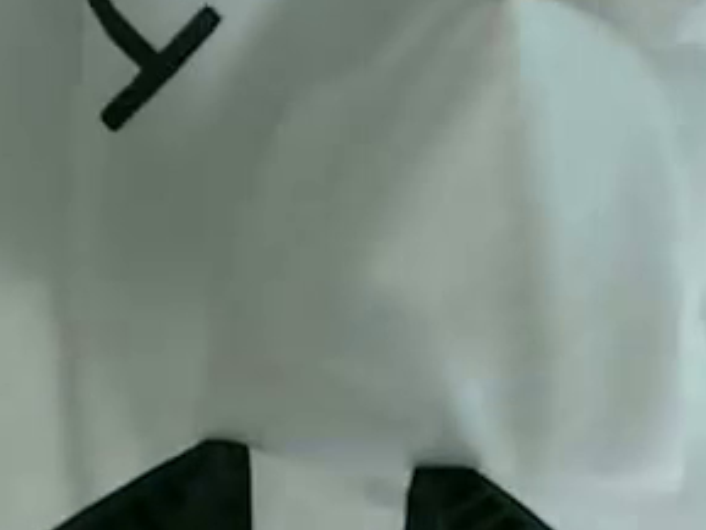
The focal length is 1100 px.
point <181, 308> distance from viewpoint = 136 millimeters
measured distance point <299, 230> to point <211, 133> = 16 millimeters
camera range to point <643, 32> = 137 millimeters
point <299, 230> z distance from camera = 132 millimeters
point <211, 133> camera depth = 132 millimeters
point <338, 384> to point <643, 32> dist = 56 millimeters
